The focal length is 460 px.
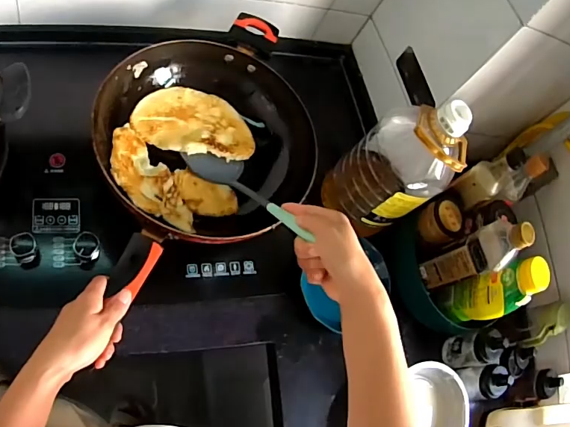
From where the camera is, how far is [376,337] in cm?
42.0

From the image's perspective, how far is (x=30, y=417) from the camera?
0.333 m

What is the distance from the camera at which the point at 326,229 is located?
1.529 ft

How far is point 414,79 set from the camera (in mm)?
814

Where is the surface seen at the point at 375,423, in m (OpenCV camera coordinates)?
(0.098, 0.204, 0.413)

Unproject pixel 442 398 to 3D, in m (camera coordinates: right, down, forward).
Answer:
(0.298, 0.330, 0.747)

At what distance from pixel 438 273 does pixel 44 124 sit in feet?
2.465

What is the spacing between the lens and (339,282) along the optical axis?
1.502 ft

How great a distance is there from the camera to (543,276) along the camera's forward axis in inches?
24.57

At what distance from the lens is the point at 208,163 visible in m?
0.664

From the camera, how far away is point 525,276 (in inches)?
25.26

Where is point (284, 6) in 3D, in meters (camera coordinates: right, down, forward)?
(0.013, -0.410, 0.853)

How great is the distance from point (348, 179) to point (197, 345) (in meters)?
0.361

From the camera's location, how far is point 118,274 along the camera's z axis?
0.472m
